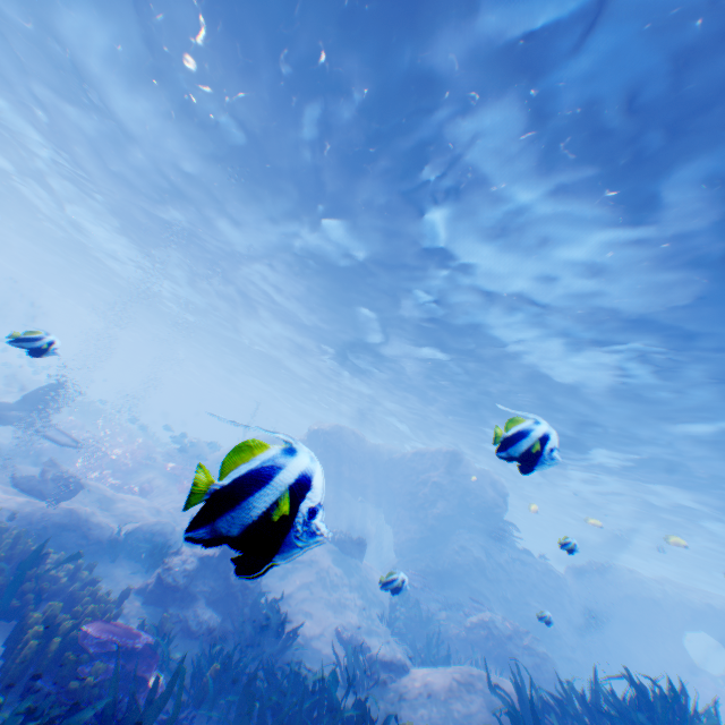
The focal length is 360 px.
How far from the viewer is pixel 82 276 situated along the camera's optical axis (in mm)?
36000

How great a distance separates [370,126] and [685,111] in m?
6.85

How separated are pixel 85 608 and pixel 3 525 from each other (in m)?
2.75

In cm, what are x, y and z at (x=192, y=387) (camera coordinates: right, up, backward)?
(-3618, -541, -7694)

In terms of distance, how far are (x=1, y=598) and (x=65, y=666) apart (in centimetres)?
203

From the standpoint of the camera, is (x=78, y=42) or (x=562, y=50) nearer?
(x=562, y=50)

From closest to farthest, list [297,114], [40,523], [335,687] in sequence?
[335,687] < [40,523] < [297,114]

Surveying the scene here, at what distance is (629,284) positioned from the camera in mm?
10812

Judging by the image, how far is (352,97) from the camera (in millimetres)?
9414

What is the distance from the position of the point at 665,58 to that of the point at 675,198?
3073 millimetres

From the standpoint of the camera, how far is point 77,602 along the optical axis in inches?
253

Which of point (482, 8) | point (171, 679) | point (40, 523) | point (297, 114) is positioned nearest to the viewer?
point (171, 679)

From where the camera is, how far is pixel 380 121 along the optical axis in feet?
31.7

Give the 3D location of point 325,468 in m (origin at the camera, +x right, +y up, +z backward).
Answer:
(-2.50, -7.20, -24.64)

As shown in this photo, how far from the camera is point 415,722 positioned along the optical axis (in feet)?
22.5

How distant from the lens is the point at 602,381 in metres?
15.5

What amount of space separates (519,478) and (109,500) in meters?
31.7

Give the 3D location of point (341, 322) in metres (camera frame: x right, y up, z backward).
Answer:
(-1.21, 2.32, -20.88)

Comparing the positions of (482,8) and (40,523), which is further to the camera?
(40,523)

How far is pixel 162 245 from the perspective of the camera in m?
21.9

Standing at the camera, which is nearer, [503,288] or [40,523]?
[40,523]

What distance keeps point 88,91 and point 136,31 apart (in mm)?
4560

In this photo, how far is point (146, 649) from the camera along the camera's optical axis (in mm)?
5656
